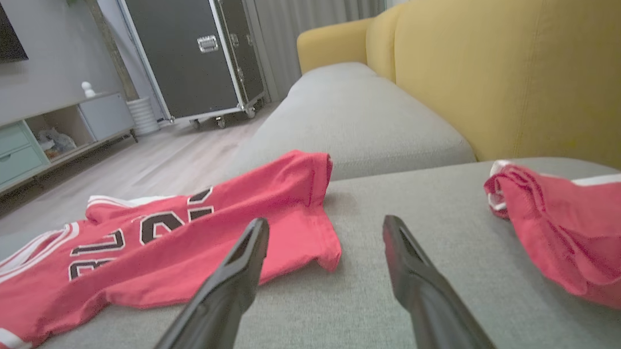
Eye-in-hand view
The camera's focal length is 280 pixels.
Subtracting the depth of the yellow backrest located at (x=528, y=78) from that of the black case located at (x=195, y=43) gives 195 centimetres.
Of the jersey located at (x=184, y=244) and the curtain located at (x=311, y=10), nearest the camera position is the jersey.
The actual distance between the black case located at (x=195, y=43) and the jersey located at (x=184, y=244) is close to 253 centimetres.
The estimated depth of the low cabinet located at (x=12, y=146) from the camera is 176 centimetres.
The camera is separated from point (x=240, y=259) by 9 centimetres.
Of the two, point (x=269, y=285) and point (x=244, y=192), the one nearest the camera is point (x=269, y=285).
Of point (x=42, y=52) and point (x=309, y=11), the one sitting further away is point (x=309, y=11).
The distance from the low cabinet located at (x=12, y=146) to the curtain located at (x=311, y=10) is 287 centimetres.
